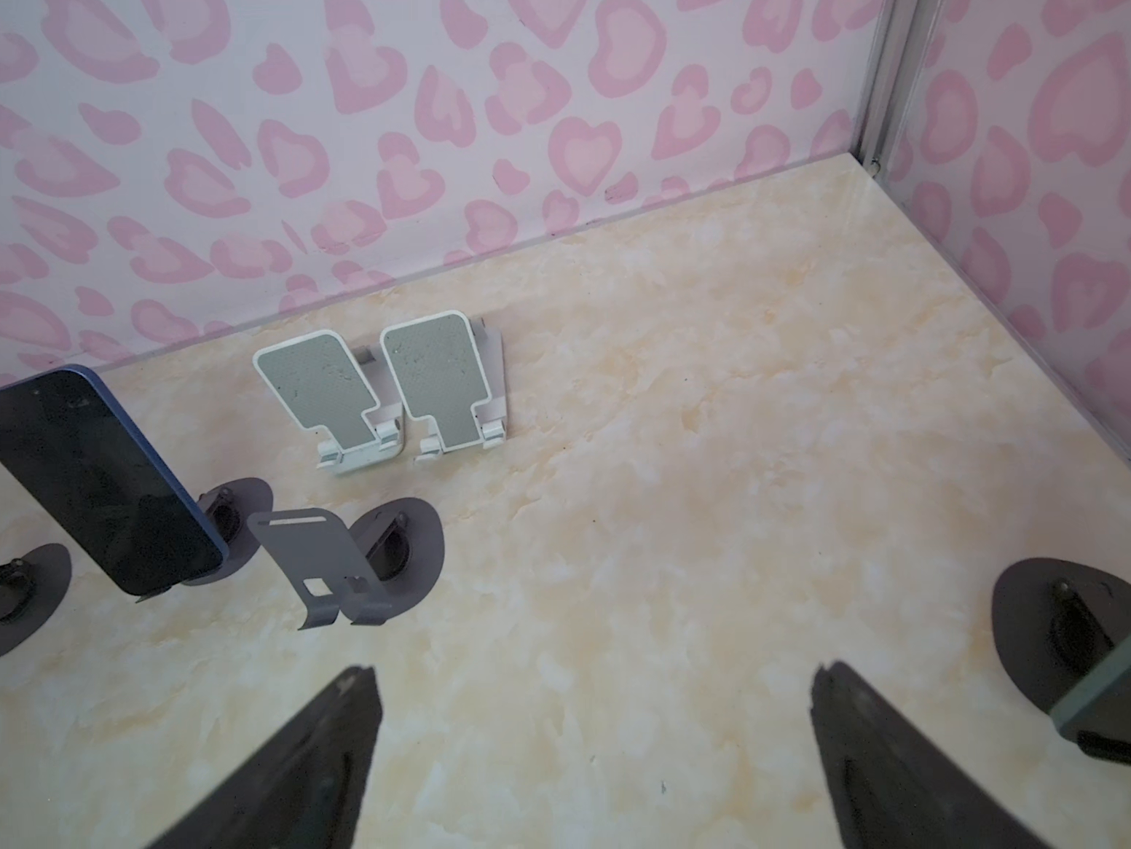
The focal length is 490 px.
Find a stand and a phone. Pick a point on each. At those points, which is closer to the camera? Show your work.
Stand: pixel (1068, 610), depth ≈ 25.7 cm
Phone: pixel (53, 425), depth ≈ 28.4 cm
Depths: 25.7 < 28.4
Closer: stand
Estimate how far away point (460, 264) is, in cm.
54.8
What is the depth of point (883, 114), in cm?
48.1
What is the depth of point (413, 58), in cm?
40.5
